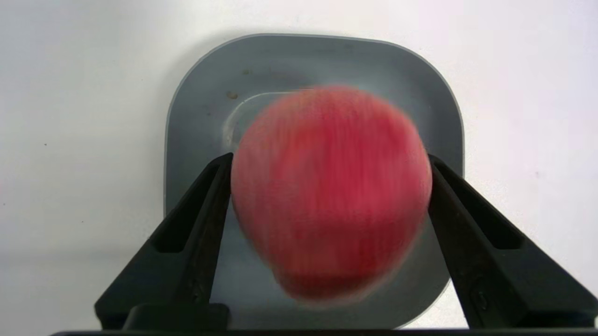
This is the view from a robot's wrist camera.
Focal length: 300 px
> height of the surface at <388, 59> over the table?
1.9 cm
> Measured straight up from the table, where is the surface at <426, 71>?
2.2 cm
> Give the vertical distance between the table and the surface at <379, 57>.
1.9 cm
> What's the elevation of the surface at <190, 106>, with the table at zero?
1.8 cm
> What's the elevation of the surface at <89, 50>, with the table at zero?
0.0 cm
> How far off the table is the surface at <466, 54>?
0.0 cm
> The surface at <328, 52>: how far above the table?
1.8 cm
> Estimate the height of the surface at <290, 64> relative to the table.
1.5 cm
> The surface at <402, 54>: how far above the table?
2.2 cm
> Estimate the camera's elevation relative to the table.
15.8 cm
